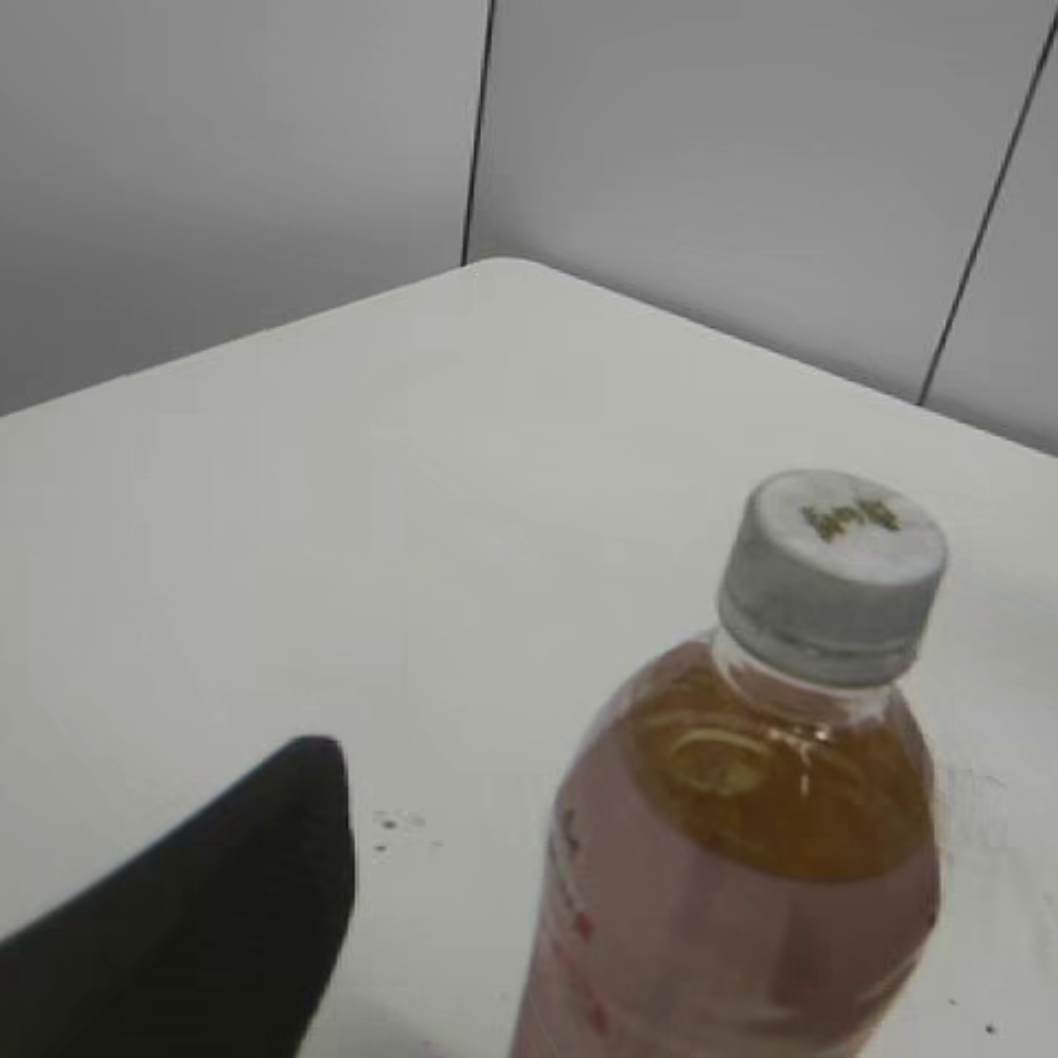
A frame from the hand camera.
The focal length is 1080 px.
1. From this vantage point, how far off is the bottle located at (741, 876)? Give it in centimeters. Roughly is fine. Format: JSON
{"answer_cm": 15}
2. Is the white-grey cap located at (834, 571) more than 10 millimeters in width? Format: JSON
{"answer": true}
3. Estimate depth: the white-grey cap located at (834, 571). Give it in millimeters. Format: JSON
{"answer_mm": 143}
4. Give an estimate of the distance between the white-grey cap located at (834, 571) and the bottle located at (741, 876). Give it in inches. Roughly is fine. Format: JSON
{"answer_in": 2}
